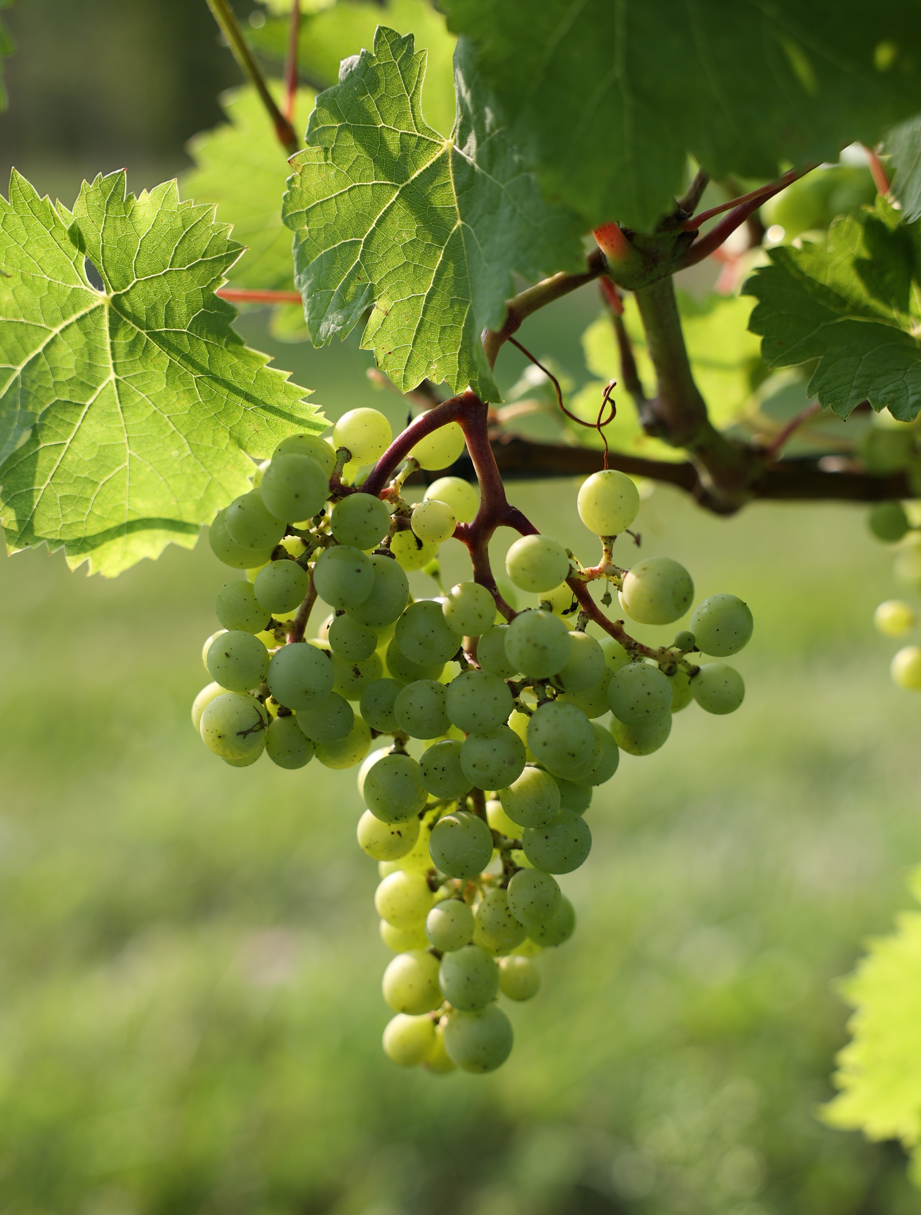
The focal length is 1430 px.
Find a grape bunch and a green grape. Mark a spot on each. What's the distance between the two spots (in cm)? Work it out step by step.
Grape bunch: at (450, 706), depth ≈ 31.0 cm
Green grape: at (395, 789), depth ≈ 32.9 cm
Gap in the image plane ≈ 2.4 cm
Depth gap = 32.9 - 31.0 = 1.9 cm
Total distance = √(gap in the image plane² + depth gap²) = √(2.4² + 1.9²) = 3.1 cm
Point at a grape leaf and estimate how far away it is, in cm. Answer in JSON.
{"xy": [416, 220], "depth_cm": 32.1}
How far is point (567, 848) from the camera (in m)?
0.33
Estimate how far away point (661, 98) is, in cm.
26.3
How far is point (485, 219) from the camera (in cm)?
30.7
